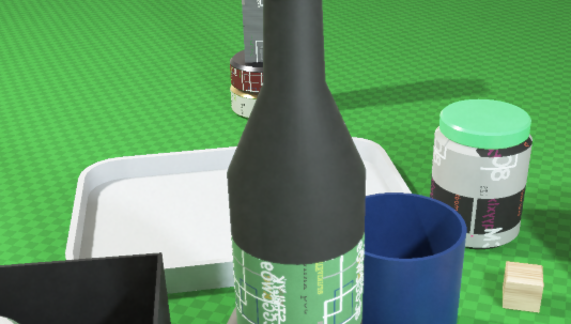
Measure pixel (32, 250) to pixel (527, 301), straight line. Use centimetres. No need to be exact. Write numbers in words.
Forty-three centimetres

If I'm looking through this camera, how far away is the bottle seen at (297, 230), in centimetres? No need to be exact. Write numbers in words.
Thirty-nine centimetres

how far away is the mug seen at (410, 288) from the bottle seen at (297, 230)
Use centimetres. No need to be exact. Write numbers in words.
Thirteen centimetres

Guess how far the mug seen at (410, 288) is from the lens. Use centimetres. No need to be exact. Write numbers in words.
Forty-nine centimetres

I'd like the distance from the camera to pixel (524, 157). Use centimetres. No need to be exact. Write numbers in words.
Sixty-four centimetres

